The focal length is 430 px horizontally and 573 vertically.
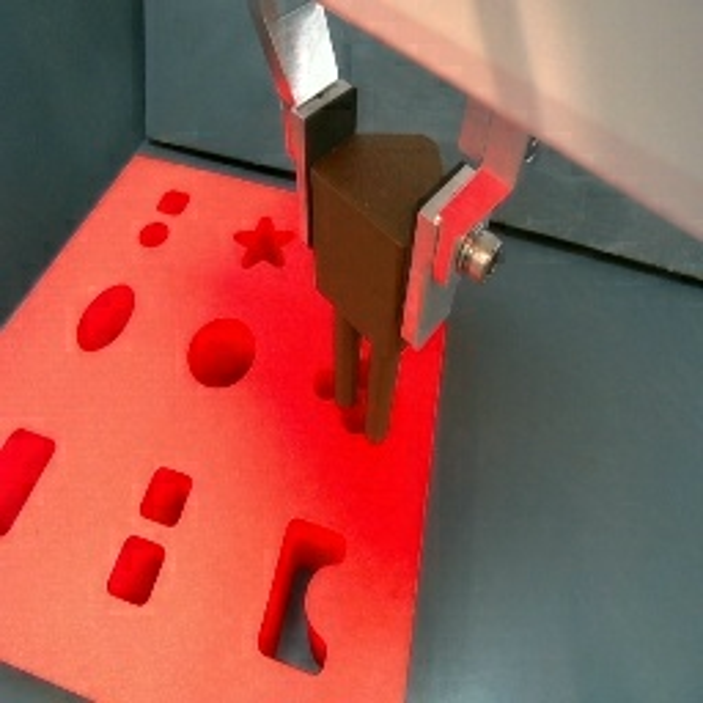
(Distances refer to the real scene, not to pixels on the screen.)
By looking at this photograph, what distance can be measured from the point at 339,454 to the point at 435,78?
10.07 inches

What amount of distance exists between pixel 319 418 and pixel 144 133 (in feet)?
1.02

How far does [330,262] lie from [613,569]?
7.95 inches

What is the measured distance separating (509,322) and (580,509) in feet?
0.35

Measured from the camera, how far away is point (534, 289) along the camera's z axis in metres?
0.32

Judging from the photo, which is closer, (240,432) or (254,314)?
(240,432)

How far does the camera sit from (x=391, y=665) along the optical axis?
0.16 meters

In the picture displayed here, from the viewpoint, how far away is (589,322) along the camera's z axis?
309 millimetres

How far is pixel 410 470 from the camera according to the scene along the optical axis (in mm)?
197

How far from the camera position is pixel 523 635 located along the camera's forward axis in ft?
0.69

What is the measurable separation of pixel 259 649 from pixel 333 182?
5.16 inches

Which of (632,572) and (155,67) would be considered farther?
(155,67)

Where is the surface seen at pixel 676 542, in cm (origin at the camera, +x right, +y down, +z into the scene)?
(18.4, 7.8, 23.5)

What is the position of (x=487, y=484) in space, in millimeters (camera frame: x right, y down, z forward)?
(83, 56, 247)

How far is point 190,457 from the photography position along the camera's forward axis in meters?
0.20

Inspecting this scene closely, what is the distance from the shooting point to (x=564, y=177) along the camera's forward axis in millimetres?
325

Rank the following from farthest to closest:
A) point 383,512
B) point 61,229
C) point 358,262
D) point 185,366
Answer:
point 61,229 → point 185,366 → point 383,512 → point 358,262

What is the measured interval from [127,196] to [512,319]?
10.70 inches

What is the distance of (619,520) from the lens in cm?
23.9

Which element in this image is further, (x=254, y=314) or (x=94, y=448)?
(x=254, y=314)

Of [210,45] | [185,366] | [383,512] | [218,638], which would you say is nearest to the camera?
[218,638]

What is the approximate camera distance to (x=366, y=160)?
134 millimetres

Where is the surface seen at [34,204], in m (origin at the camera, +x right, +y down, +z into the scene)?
(-0.222, -0.081, 0.306)
